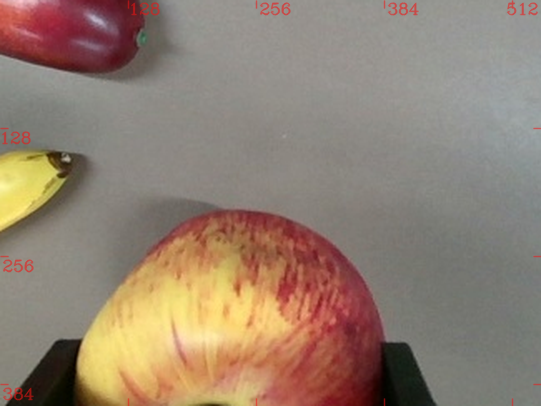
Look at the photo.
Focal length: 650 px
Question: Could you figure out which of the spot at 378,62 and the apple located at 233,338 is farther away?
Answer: the spot at 378,62

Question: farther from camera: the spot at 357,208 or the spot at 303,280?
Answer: the spot at 357,208

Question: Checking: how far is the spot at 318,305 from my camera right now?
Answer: ~13.1 cm

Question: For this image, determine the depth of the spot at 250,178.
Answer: ~37.5 cm

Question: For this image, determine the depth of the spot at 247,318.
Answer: ~12.5 cm

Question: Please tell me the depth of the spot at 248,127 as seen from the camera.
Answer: ~36.8 cm

